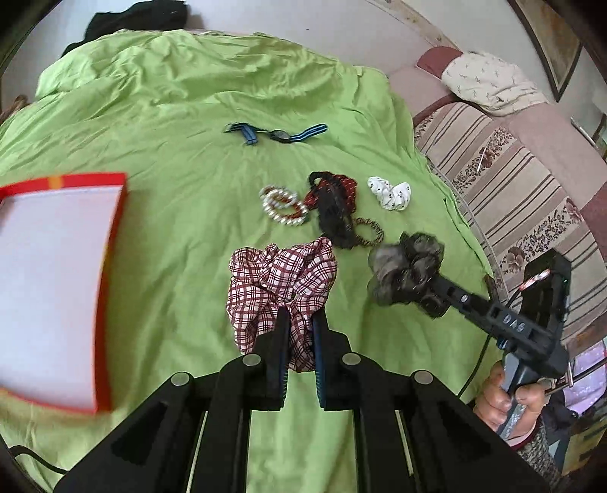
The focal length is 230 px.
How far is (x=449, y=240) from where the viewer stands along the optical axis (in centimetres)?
43.7

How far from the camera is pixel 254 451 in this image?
0.445 feet

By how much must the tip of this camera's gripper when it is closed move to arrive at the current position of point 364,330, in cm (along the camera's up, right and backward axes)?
(-5.1, 6.9, -11.3)

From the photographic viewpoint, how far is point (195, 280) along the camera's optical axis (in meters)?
0.211

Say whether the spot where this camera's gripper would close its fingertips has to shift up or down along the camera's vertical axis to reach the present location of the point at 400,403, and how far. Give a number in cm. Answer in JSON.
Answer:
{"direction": "down", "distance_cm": 1.7}

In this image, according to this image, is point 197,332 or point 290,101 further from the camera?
point 290,101

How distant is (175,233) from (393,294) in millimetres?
237

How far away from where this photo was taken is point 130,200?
0.742 feet

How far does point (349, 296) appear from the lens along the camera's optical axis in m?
0.269

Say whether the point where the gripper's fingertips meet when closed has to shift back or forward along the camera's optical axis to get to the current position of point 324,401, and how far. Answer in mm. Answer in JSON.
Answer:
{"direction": "back", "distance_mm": 63}

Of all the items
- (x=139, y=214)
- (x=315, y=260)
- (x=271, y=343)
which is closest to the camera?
(x=271, y=343)

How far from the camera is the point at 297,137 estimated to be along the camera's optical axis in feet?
1.491

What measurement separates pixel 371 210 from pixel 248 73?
1.326 feet

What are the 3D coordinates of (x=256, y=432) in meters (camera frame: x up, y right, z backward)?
(-0.147, -0.037, -0.147)

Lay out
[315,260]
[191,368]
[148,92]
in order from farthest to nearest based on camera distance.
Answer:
[148,92] → [191,368] → [315,260]

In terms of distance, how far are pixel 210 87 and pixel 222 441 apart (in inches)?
22.30

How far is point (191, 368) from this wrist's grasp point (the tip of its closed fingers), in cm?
11.3

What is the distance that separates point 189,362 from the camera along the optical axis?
16.2 cm

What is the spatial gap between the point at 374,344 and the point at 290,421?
0.125 m

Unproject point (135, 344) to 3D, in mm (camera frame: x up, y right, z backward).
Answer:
(-77, -141, -150)

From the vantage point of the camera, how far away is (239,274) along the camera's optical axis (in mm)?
125

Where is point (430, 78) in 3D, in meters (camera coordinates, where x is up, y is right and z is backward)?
(0.643, 0.472, -0.575)

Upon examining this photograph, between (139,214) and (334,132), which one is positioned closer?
(139,214)

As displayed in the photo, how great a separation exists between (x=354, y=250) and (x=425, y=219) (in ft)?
0.774

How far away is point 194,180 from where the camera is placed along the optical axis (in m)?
0.283

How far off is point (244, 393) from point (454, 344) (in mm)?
330

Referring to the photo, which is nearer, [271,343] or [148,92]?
[271,343]
